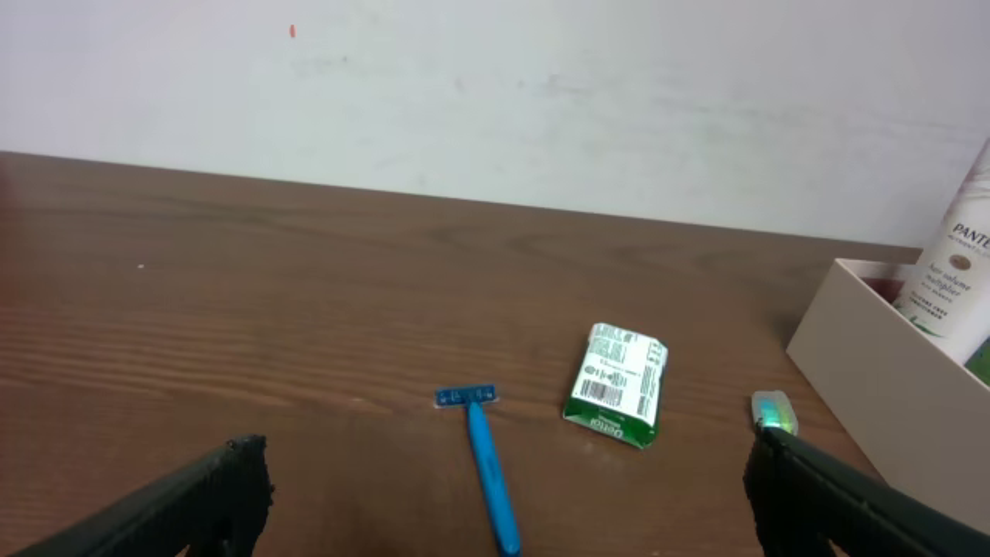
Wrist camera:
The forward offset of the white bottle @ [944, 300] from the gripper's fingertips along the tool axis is 198 millimeters.
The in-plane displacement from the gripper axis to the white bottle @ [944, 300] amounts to 272 millimeters to the right and 73 millimeters down.
